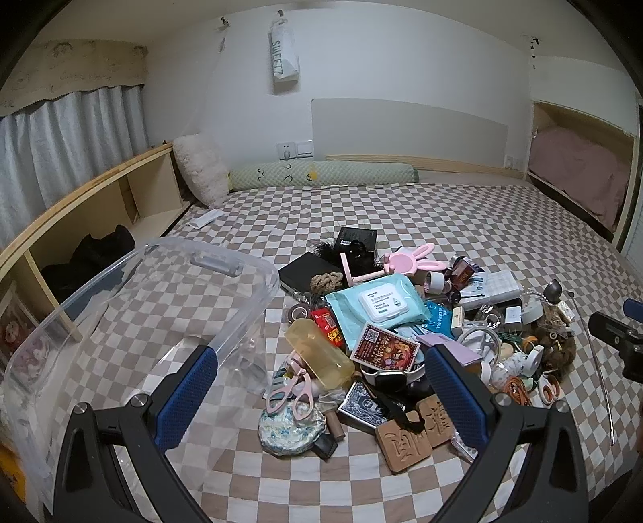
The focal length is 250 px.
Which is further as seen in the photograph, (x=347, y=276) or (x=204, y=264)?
(x=347, y=276)

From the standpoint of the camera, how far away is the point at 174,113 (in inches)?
32.93

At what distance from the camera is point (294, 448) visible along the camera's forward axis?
0.836 ft

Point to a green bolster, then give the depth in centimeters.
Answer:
(322, 175), 105.2 centimeters

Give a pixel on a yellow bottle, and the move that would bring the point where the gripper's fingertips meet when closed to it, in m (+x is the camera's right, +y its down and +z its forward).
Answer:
(320, 353), offset (0.002, 0.072, 0.195)

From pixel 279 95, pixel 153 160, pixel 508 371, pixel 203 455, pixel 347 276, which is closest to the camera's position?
pixel 203 455

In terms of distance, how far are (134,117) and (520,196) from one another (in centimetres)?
210.4

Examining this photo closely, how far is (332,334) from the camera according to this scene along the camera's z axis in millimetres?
358

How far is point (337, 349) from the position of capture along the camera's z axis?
0.334 m

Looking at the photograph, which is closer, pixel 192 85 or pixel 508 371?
pixel 508 371

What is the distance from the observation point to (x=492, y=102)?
37.68 inches

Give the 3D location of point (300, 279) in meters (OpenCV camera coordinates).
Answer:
(-0.037, 0.009, 0.502)

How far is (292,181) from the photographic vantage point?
1043 millimetres

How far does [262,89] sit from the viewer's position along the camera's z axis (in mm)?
869

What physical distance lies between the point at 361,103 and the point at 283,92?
0.373m

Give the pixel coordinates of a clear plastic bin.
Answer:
[133,322]

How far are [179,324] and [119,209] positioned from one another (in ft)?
2.485

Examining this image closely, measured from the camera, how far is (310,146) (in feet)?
3.562

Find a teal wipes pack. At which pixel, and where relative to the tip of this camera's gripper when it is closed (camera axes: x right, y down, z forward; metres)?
[378,305], offset (0.092, 0.014, 0.242)

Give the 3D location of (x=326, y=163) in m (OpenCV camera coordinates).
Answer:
(0.038, -0.519, 1.078)

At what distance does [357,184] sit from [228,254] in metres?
0.945

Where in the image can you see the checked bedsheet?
(362, 483)

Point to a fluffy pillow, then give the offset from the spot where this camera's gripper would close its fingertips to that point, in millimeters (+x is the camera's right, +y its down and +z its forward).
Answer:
(201,169), offset (-494, -479, 758)
